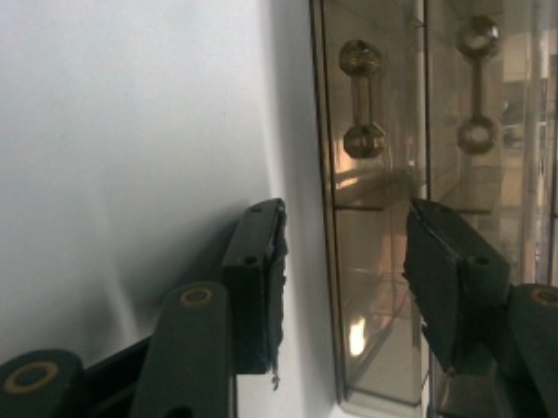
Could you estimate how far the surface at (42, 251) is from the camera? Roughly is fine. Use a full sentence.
The distance between the lens and the surface at (42, 251) is 65 mm.
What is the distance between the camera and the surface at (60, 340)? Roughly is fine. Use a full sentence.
The z-distance from the camera to the surface at (60, 340) is 68 mm.
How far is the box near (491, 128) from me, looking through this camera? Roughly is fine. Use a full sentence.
The camera is separated from the box near (491, 128) by 111 mm.
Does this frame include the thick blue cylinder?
No
